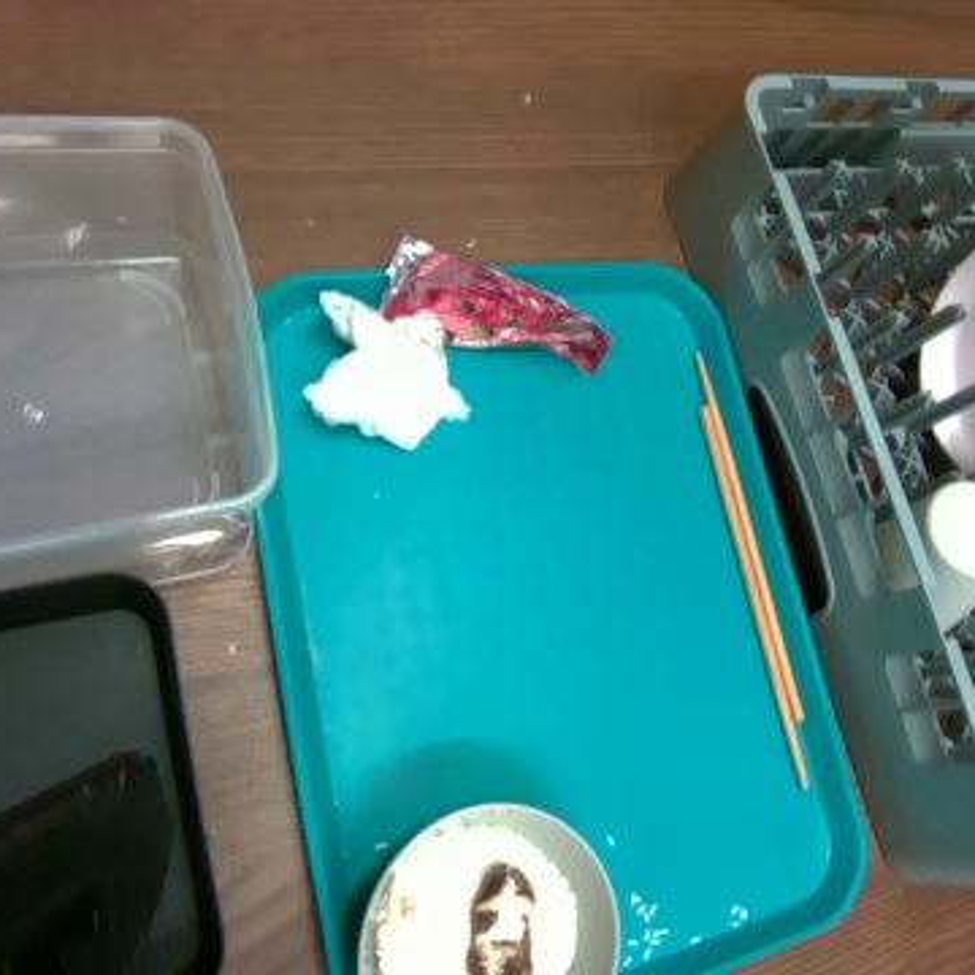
(1) How far sideways must you move the gripper to be aligned with the white tissue, in centimeters?
Solution: left: 11.2 centimetres
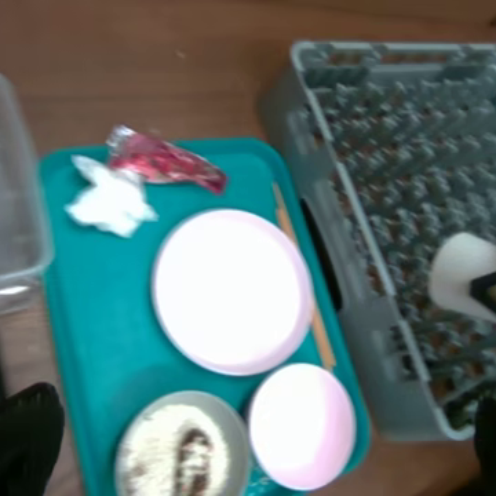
(2) How far sideways must you move the gripper to be aligned with the white tissue at (109,207), in centimeters?
Solution: left: 16.5 centimetres
